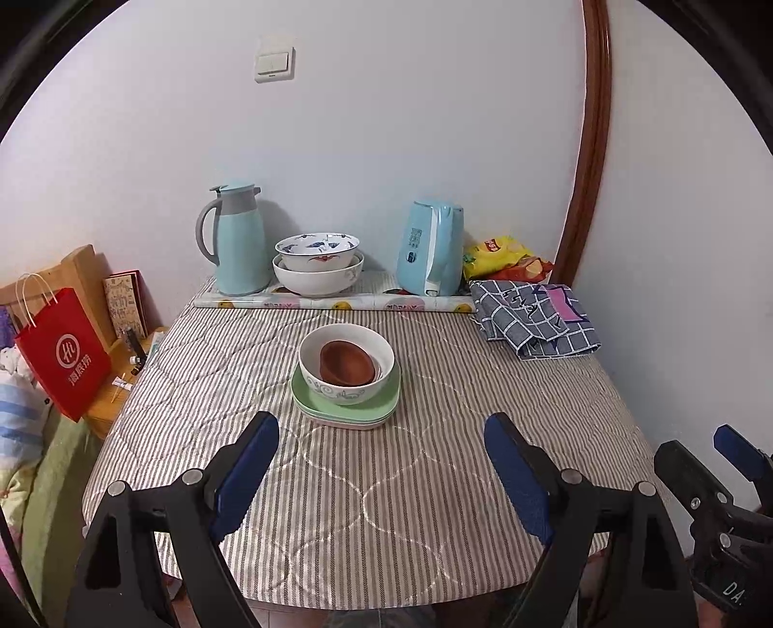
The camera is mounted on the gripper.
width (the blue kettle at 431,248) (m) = 0.13
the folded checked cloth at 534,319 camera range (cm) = 55
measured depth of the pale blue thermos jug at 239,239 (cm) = 54
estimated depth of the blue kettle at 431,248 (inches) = 22
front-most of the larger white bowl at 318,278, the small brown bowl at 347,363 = small brown bowl
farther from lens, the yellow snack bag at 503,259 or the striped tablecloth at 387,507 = yellow snack bag
